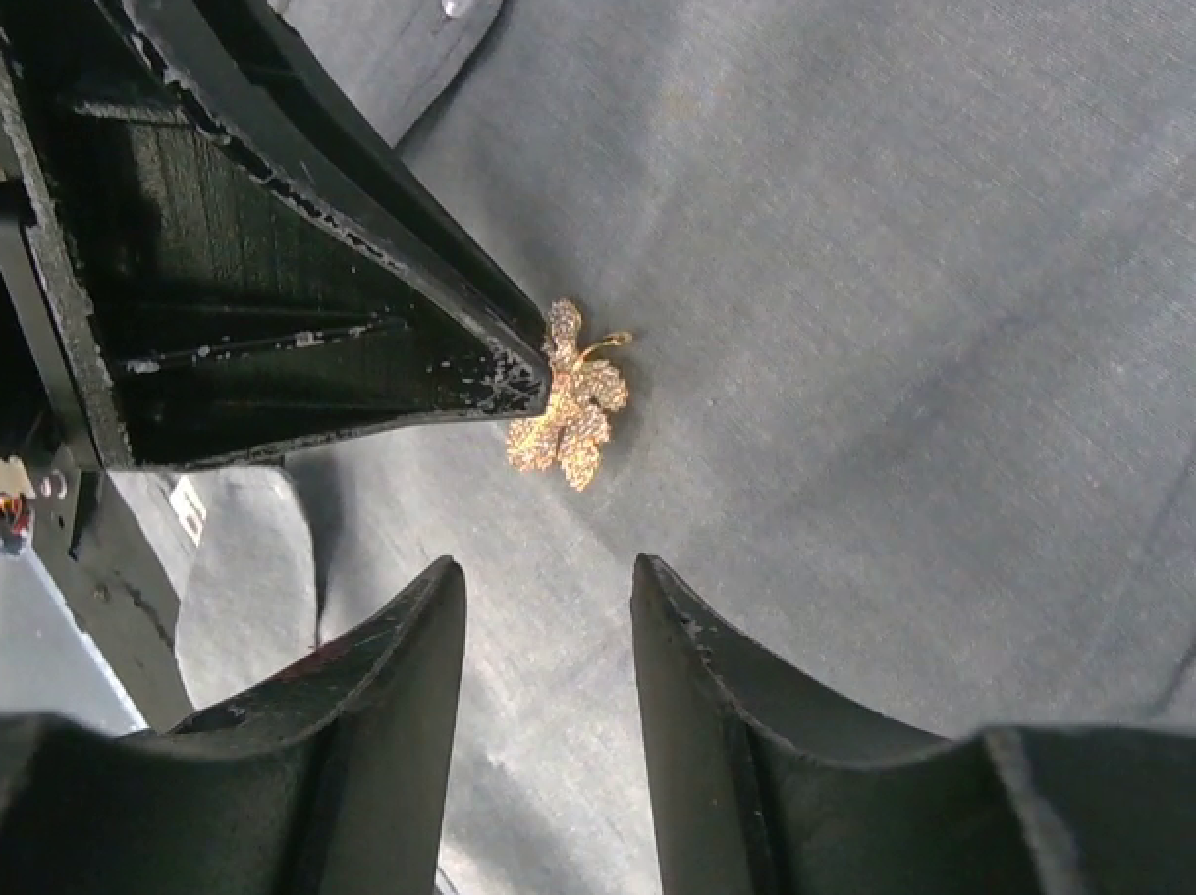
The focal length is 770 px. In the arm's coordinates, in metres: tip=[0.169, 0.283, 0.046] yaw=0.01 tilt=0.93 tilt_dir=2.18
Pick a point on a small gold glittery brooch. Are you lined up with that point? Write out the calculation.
Small gold glittery brooch: at (588, 387)
Spot straight below the gripper: (633, 541)
Offset right in the picture ≈ -0.009 m
Offset up in the picture ≈ 0.034 m
Picture right, in the arm's axes = (cos(yaw), sin(yaw)) = (cos(0.01), sin(0.01)) = (1.000, 0.010)
Picture up, in the arm's axes = (-sin(yaw), cos(yaw)) = (-0.010, 1.000)
Move = offset right * picture right + offset up * picture up = -0.009 * (1.000, 0.010) + 0.034 * (-0.010, 1.000) = (-0.009, 0.034) m
Target = tip + move = (0.169, 0.283) + (-0.009, 0.034) = (0.160, 0.317) m
Distance to move = sqrt((-0.009)^2 + 0.034^2) = 0.035 m
Lined up (within 0.02 m)? 0.035 >= 0.02, so no
